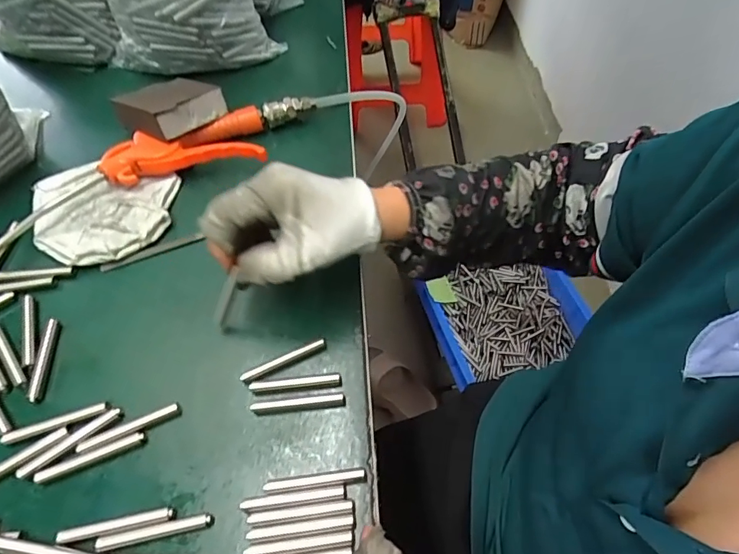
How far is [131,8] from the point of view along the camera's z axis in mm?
449

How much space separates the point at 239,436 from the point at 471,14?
7.435ft

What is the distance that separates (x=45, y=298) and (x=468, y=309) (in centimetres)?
81.5

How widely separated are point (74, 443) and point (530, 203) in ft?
1.110

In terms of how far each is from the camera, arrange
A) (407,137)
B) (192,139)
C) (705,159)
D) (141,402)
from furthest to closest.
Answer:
(407,137) > (192,139) > (141,402) > (705,159)

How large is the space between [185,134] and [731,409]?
435mm

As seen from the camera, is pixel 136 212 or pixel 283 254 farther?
pixel 136 212

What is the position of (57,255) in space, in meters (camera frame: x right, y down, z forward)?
(-0.235, -0.016, 0.370)

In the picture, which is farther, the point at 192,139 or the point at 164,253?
the point at 192,139

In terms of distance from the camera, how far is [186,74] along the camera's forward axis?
507 millimetres

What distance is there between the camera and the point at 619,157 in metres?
0.297

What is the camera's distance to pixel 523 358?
0.983 m

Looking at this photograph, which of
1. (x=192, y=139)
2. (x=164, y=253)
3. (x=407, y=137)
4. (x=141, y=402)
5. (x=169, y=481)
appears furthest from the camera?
(x=407, y=137)

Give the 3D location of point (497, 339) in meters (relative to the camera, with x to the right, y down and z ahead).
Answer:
(0.288, 0.141, 1.000)

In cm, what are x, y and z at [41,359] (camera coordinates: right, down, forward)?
(-21.7, 5.5, 32.6)

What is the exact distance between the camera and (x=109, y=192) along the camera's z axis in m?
0.408

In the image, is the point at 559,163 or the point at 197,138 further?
the point at 197,138

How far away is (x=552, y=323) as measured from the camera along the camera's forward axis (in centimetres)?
100.9

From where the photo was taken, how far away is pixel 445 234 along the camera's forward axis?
12.45 inches

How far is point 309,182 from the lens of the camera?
28.8cm

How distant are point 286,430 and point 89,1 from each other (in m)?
0.475

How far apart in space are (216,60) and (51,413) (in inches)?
14.48

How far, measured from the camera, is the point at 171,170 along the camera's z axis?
411 millimetres
